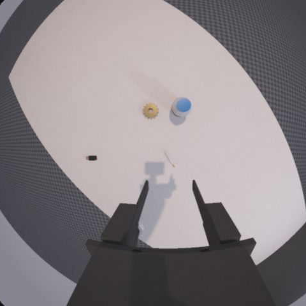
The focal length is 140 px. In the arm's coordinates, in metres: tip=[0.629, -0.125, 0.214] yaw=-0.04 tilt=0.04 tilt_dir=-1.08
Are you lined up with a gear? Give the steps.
Gear: pixel (148, 108)
Where the gripper would land: (168, 145)
Offset right in the image ≈ -0.054 m
Offset up in the image ≈ 0.109 m
Image right, in the arm's axes = (cos(yaw), sin(yaw)) = (cos(-0.04), sin(-0.04)) = (0.999, -0.040)
Image up, in the arm's axes = (-sin(yaw), cos(yaw)) = (0.040, 0.999)
Move = offset right × image right + offset up × image up = -0.054 × (0.999, -0.040) + 0.109 × (0.040, 0.999) = (-0.050, 0.111) m
Goal = tip + move = (0.629, -0.125) + (-0.050, 0.111) = (0.579, -0.014) m
Length of the move = √((-0.050)² + 0.111²) = 0.122 m
Lined up (within 0.02 m)? 0.122 ≥ 0.02, so no
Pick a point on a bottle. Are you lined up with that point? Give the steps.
Bottle: pixel (181, 106)
Where the gripper would land: (168, 145)
Offset right in the image ≈ 0.027 m
Offset up in the image ≈ 0.102 m
Image right, in the arm's axes = (cos(yaw), sin(yaw)) = (cos(-0.04), sin(-0.04)) = (0.999, -0.040)
Image up, in the arm's axes = (-sin(yaw), cos(yaw)) = (0.040, 0.999)
Move = offset right × image right + offset up × image up = 0.027 × (0.999, -0.040) + 0.102 × (0.040, 0.999) = (0.031, 0.101) m
Goal = tip + move = (0.629, -0.125) + (0.031, 0.101) = (0.660, -0.024) m
Length of the move = √(0.031² + 0.101²) = 0.106 m
Lined up (within 0.02 m)? 0.106 ≥ 0.02, so no
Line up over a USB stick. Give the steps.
USB stick: pixel (91, 157)
Where the gripper would land: (168, 145)
Offset right in the image ≈ -0.248 m
Offset up in the image ≈ -0.033 m
Image right, in the arm's axes = (cos(yaw), sin(yaw)) = (cos(-0.04), sin(-0.04)) = (0.999, -0.040)
Image up, in the arm's axes = (-sin(yaw), cos(yaw)) = (0.040, 0.999)
Move = offset right × image right + offset up × image up = -0.248 × (0.999, -0.040) + (-0.033) × (0.040, 0.999) = (-0.249, -0.023) m
Goal = tip + move = (0.629, -0.125) + (-0.249, -0.023) = (0.380, -0.148) m
Length of the move = √((-0.249)² + (-0.023)²) = 0.250 m
Lined up already (within 0.02 m)? 0.250 ≥ 0.02, so no
